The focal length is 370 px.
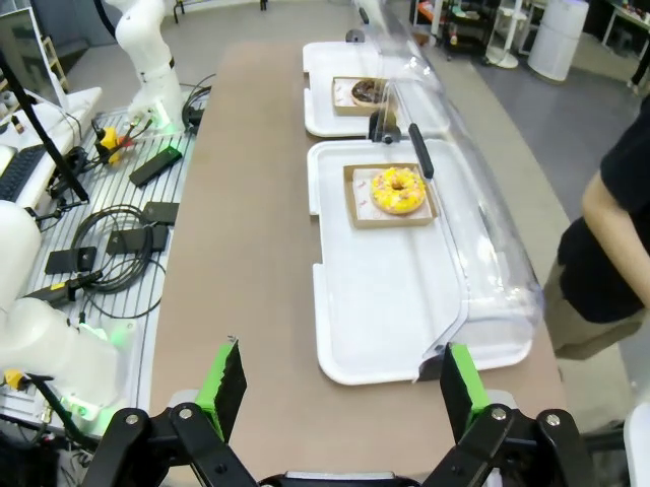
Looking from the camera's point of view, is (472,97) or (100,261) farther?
(472,97)

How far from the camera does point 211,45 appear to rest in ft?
9.362

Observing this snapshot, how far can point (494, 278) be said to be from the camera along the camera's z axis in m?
0.348

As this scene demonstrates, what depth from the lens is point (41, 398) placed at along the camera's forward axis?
0.554 m

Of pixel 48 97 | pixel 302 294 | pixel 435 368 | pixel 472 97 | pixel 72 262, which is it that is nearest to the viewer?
pixel 435 368

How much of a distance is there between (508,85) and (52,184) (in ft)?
10.229

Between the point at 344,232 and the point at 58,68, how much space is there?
3698 mm

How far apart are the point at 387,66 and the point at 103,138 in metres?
0.793

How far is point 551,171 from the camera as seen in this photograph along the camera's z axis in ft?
6.516

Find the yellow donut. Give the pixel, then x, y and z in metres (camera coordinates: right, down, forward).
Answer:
(396, 189), at (0.122, -0.108, 0.623)

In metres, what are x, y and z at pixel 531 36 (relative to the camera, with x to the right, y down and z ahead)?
(2.050, -2.152, 2.816)

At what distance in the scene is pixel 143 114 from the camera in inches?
37.21

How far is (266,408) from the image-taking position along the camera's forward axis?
1.460 ft

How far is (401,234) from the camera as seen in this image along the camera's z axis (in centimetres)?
59.2

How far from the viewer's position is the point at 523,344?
466 mm

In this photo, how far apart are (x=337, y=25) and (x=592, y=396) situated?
11.392 feet

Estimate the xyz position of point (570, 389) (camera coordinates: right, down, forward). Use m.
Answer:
(1.084, 0.609, 1.303)

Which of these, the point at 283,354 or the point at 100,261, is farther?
the point at 100,261
